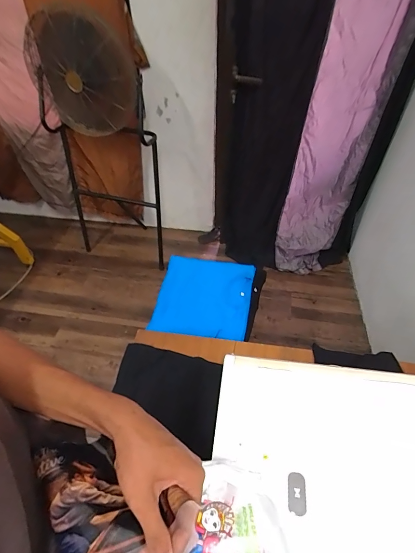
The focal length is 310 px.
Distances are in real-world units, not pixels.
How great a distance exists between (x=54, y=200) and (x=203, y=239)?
1029 mm

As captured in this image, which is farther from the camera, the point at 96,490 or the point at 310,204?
the point at 310,204

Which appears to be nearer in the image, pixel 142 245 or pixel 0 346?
pixel 0 346

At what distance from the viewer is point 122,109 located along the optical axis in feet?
4.580

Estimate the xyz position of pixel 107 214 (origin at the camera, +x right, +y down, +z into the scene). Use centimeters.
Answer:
(-69.5, -42.7, 217.9)

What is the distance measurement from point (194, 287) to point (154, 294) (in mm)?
650

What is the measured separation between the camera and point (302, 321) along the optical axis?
1786 mm

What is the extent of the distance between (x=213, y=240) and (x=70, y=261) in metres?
0.966

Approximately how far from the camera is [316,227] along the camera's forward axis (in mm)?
2110

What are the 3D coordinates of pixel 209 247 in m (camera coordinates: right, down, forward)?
(0.015, -0.204, 2.198)

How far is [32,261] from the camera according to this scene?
2.034 m

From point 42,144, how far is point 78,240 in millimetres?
666

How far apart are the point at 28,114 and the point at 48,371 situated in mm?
1747

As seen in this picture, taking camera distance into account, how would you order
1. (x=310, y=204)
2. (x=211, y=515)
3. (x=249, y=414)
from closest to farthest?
(x=211, y=515)
(x=249, y=414)
(x=310, y=204)

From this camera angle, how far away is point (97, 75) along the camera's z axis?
4.407 feet

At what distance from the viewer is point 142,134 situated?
5.035 ft

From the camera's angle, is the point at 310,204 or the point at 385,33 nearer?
the point at 385,33

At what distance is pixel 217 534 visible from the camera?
0.381 meters

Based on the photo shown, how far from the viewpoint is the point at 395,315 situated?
1.872m

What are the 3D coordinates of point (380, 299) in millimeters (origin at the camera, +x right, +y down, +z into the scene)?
(1073, 145, 1942)

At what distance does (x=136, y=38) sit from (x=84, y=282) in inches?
52.13

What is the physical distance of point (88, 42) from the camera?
120.0cm

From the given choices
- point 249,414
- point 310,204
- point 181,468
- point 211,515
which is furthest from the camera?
point 310,204
